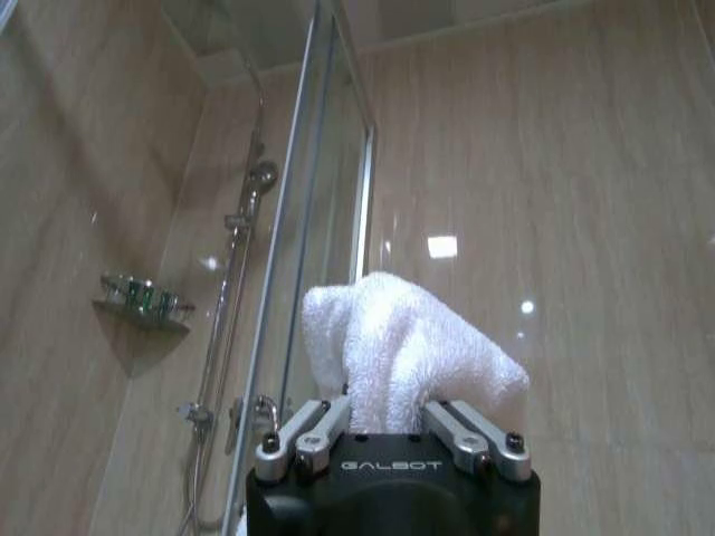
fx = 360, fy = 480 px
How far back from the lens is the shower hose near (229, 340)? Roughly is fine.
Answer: About 1.3 m
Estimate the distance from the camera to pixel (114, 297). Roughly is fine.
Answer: About 1.2 m
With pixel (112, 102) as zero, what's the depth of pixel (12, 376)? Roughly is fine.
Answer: About -0.3 m
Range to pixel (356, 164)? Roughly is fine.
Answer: About 1.3 m
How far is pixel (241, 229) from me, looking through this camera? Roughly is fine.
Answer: About 1.4 m
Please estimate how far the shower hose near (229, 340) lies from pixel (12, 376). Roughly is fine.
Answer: About 0.6 m
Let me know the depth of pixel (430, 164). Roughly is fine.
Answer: About 1.3 m
